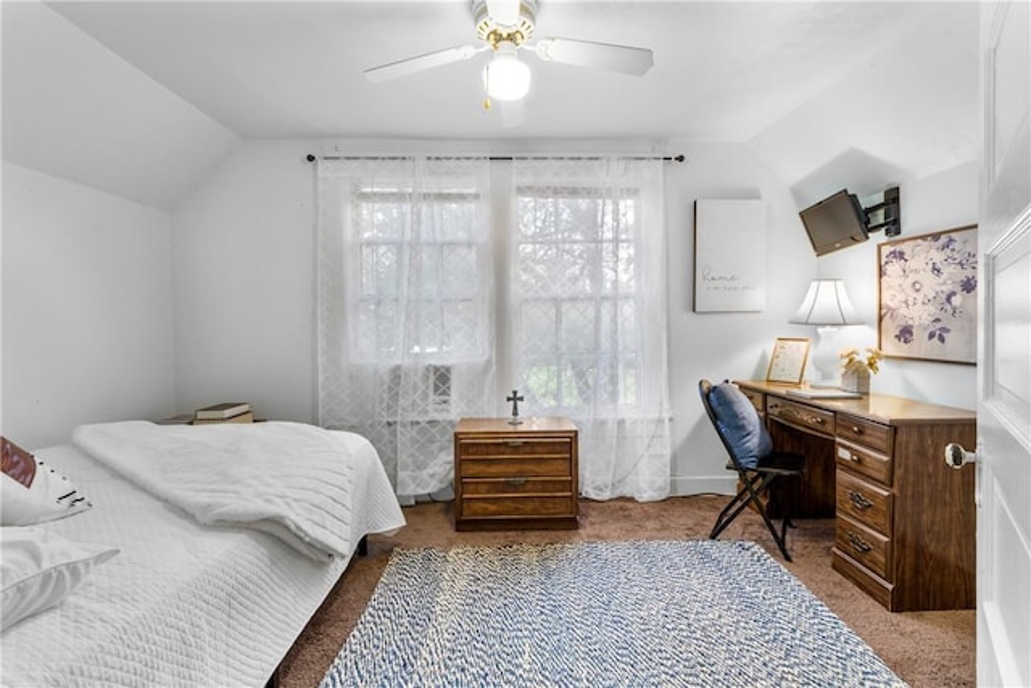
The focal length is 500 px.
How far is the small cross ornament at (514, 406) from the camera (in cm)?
306.8
